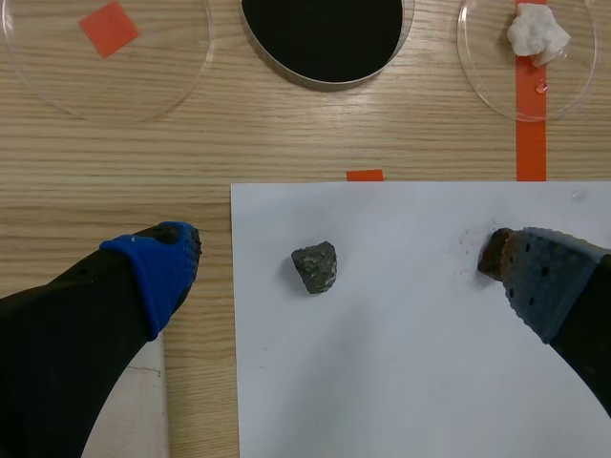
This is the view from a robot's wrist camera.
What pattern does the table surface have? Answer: It has a light brown wood grain with horizontal streaks.
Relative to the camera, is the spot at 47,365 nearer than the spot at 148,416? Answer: yes
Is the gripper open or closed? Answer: It is open.
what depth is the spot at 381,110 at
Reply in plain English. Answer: From the look of it, the spot at 381,110 is 198 mm from the camera.
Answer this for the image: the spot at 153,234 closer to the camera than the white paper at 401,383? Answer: yes
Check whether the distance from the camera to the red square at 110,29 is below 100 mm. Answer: no
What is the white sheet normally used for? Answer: It is normally used for writing, drawing or printing on.
